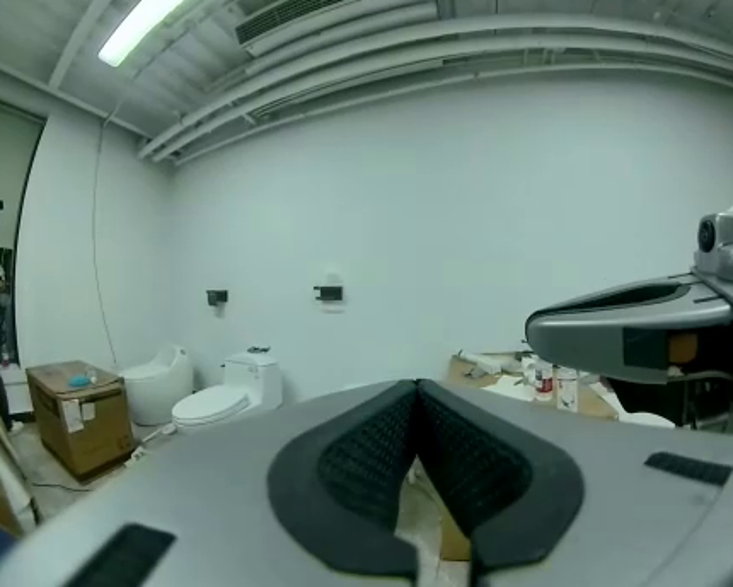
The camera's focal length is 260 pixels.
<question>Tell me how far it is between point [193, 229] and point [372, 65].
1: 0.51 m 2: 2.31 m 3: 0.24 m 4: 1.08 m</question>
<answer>2: 2.31 m</answer>
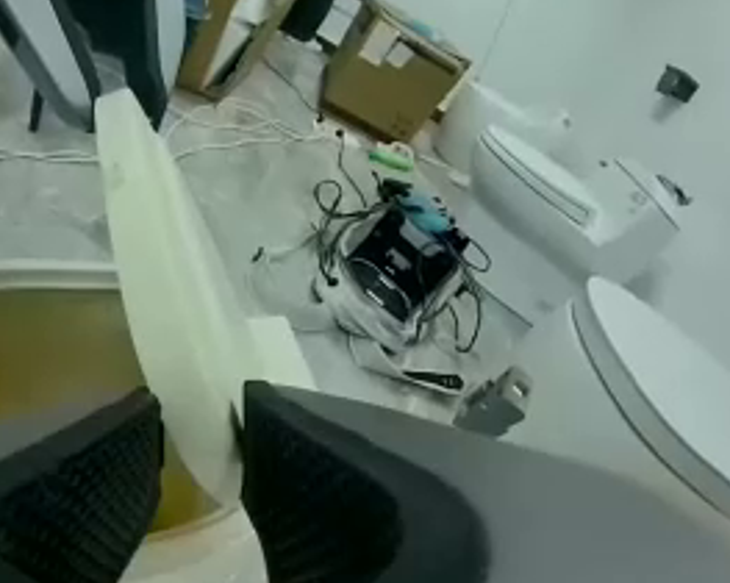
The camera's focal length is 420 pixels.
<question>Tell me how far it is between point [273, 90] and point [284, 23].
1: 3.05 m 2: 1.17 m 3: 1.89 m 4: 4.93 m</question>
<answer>2: 1.17 m</answer>
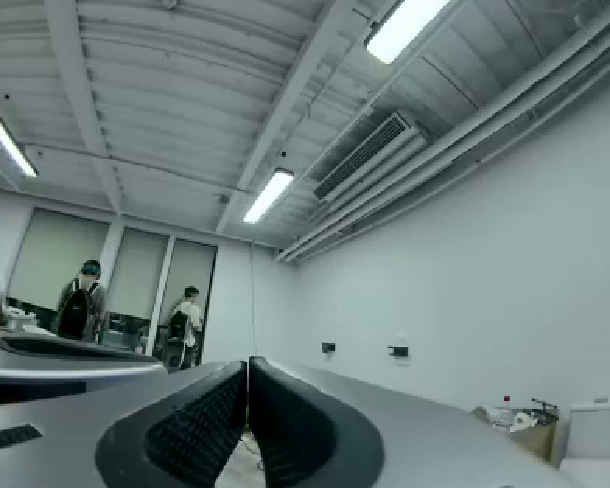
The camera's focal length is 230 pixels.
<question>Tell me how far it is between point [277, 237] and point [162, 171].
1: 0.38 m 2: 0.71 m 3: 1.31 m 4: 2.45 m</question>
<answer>4: 2.45 m</answer>
